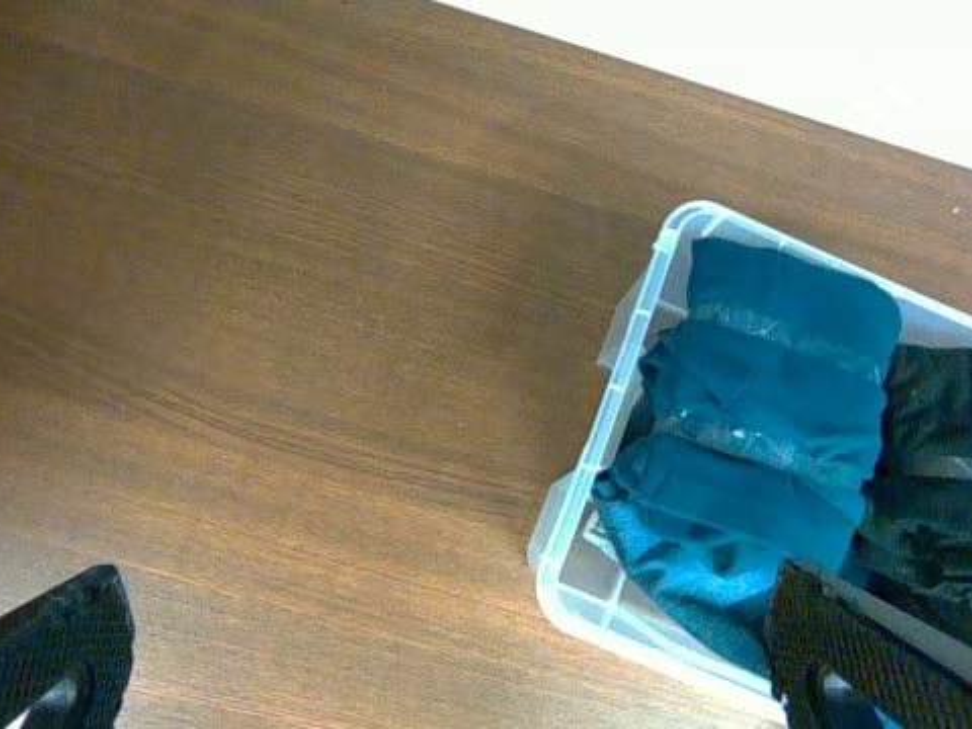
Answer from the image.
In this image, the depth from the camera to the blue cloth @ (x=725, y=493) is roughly 37.8 centimeters.
